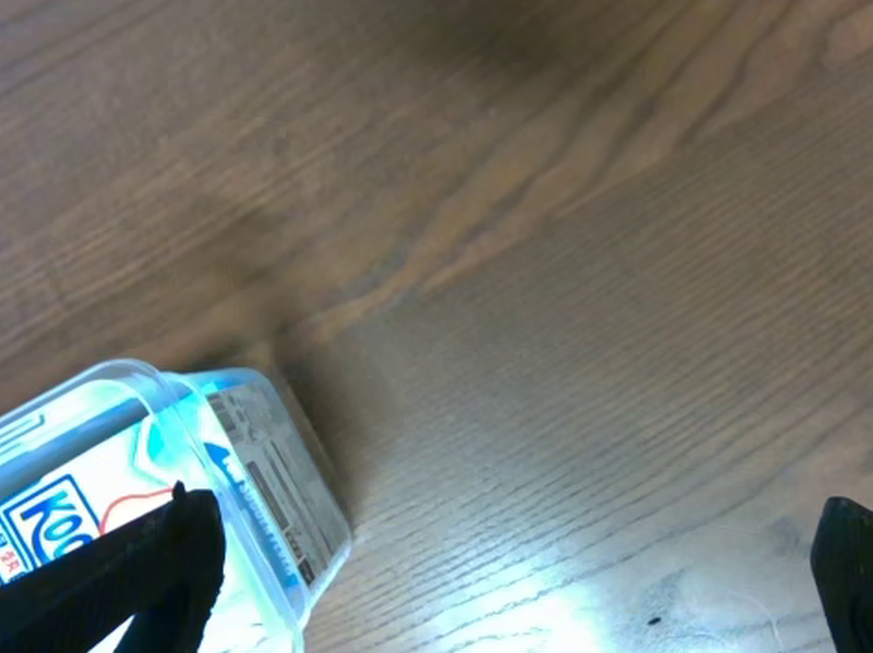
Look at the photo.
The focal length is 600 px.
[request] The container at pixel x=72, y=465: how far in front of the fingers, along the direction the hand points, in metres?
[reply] approximately 0.152 m
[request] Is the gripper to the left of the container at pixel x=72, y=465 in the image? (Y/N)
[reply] N
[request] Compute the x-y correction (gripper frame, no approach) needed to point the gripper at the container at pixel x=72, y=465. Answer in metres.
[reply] 0.209 m to the left, 0.105 m down
